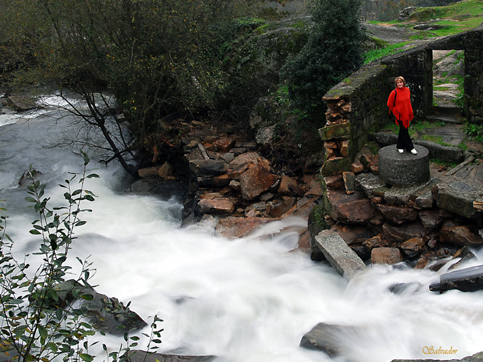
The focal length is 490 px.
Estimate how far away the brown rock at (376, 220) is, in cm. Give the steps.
Edge pixels: (370, 224), (381, 215)
Real size ≈ 25.2 cm
Apparent size = sqrt((381 - 370)^2 + (224 - 215)^2) = 14 px
Distance = focal length * real size / apparent size = 490 * 25.2 / 14 = 882.0 cm
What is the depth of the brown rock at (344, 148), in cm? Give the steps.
Edge pixels: (344, 140), (344, 157)
Real size ≈ 30.6 cm
Apparent size = 157 - 140 = 17 px
Distance = focal length * real size / apparent size = 490 * 30.6 / 17 = 882.0 cm
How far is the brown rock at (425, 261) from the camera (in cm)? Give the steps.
Edge pixels: (431, 251), (416, 268)
Real size ≈ 37.0 cm
Apparent size = sqrt((431 - 416)^2 + (268 - 251)^2) = 23 px
Distance = focal length * real size / apparent size = 490 * 37.0 / 23 = 788.3 cm
